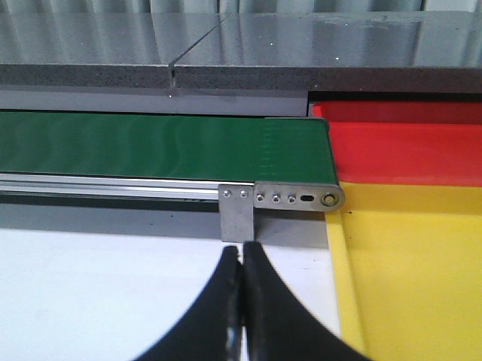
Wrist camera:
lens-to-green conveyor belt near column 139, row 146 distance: 407 mm
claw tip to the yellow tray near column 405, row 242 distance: 293 mm
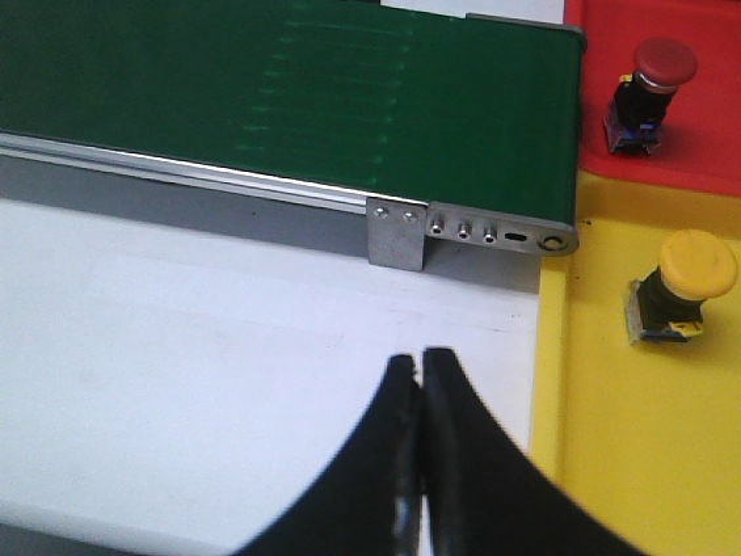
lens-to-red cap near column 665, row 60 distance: 391 mm
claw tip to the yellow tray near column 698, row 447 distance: 283 mm
